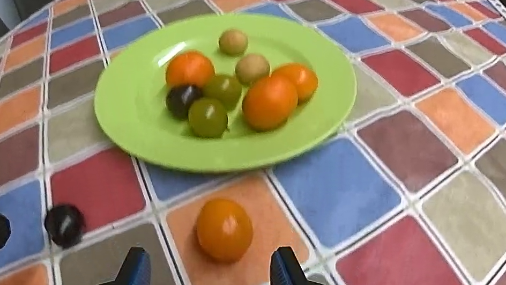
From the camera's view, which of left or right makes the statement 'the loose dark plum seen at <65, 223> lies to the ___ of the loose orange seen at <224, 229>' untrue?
right
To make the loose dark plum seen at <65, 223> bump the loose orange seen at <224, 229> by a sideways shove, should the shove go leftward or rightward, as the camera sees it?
rightward
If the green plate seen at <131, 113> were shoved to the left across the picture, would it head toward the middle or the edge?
the edge
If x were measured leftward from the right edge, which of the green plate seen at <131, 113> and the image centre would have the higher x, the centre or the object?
the object
